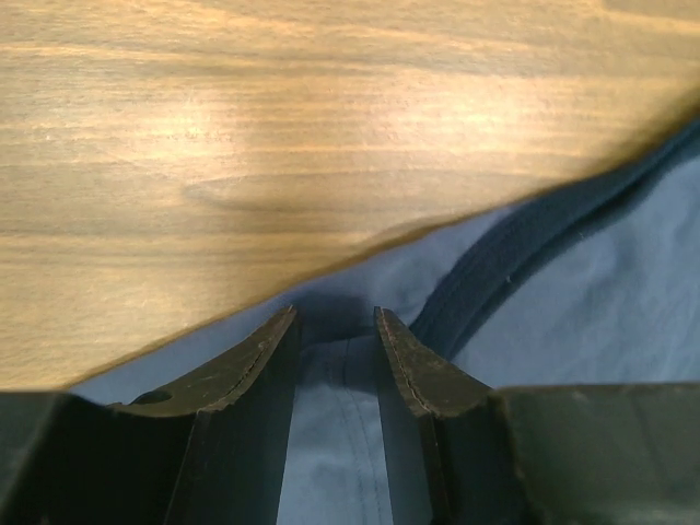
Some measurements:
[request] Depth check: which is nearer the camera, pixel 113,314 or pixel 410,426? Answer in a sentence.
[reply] That's pixel 410,426.
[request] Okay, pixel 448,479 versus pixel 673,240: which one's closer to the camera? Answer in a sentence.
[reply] Pixel 448,479 is nearer the lens.
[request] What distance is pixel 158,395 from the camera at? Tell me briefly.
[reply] About 7.4 cm.
